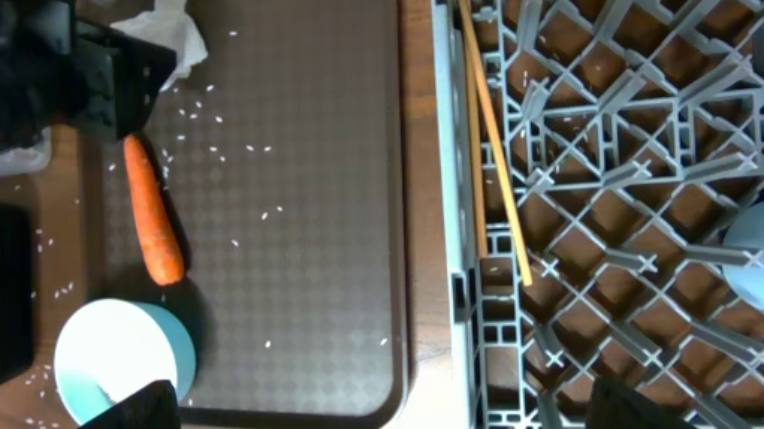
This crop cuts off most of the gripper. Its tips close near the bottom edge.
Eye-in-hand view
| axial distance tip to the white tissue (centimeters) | 37.5 |
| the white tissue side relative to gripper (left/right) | left |
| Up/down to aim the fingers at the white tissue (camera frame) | up |
